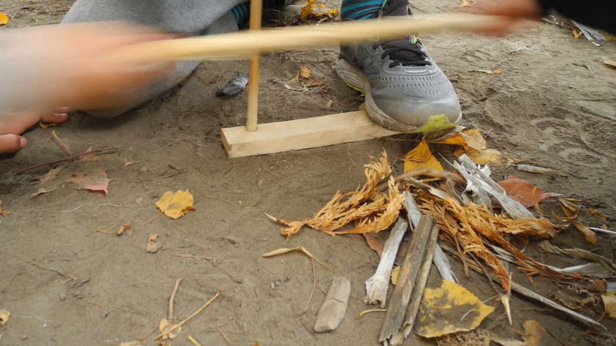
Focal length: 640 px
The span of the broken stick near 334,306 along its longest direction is 5.0cm.
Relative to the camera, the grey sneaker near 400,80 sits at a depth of 72.8cm.
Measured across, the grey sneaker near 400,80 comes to 9.4cm.
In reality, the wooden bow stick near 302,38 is 1.7cm wide.
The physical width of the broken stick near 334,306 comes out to 2.0cm.
